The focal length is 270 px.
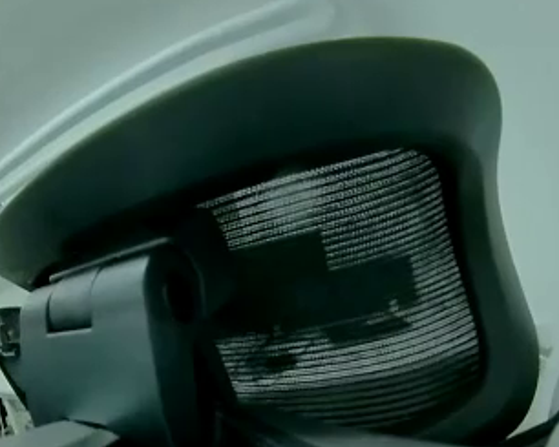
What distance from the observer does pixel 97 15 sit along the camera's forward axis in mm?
1549

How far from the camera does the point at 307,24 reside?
115.7cm

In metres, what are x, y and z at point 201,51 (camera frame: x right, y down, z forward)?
(-0.270, -0.715, 1.036)

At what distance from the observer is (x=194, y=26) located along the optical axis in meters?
1.57

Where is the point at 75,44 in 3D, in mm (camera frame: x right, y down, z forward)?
(-1444, -1509, 1614)

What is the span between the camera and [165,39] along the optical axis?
1.59 metres

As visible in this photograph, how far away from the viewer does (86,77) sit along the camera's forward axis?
63.62 inches

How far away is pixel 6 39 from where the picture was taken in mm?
1268

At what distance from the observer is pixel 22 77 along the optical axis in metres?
1.57

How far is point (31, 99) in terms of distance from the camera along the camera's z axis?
64.68 inches

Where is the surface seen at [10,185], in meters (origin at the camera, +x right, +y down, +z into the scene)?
(-1.706, -0.332, 1.243)

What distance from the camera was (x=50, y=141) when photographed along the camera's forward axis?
42.71 inches
